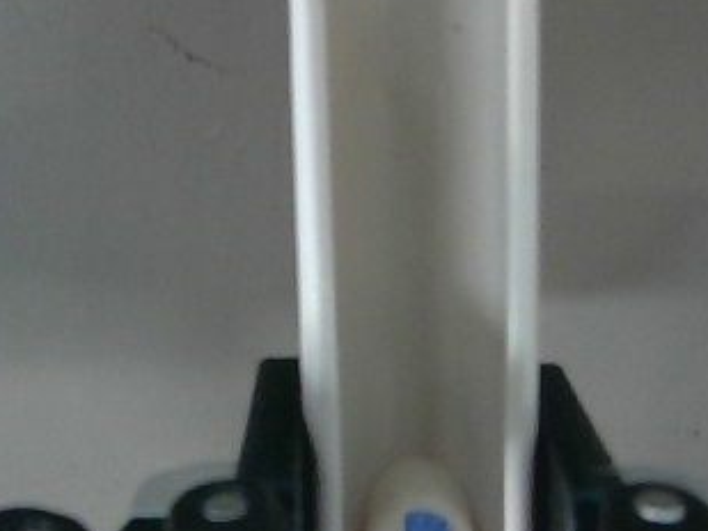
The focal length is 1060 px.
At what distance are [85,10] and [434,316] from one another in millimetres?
99

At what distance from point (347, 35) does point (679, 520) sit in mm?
70

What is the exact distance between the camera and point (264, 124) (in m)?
0.202

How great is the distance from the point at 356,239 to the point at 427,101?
0.80 inches

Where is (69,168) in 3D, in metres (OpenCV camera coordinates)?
(-0.055, -0.019, 0.203)

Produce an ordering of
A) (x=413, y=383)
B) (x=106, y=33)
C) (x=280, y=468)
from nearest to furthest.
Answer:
(x=280, y=468) → (x=413, y=383) → (x=106, y=33)

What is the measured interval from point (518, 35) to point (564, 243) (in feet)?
0.282

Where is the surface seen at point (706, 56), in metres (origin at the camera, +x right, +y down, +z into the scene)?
(0.067, -0.040, 0.201)

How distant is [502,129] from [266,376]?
4.5 centimetres

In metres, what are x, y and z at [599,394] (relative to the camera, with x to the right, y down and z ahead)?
(0.048, 0.025, 0.213)

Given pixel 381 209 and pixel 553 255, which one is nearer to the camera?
pixel 381 209

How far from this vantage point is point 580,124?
204 millimetres

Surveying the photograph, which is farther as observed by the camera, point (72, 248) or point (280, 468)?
point (72, 248)

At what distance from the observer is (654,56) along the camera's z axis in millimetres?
202

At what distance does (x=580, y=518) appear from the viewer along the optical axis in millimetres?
121

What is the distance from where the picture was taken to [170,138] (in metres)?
0.202

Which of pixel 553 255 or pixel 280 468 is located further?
pixel 553 255

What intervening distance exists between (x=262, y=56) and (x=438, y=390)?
0.084 meters

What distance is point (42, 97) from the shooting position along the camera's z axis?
0.200m

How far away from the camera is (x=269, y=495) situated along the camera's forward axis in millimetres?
111

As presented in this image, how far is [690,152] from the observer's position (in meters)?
0.204

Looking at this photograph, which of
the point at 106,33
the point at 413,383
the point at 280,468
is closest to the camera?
the point at 280,468

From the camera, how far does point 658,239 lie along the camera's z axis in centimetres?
20.7
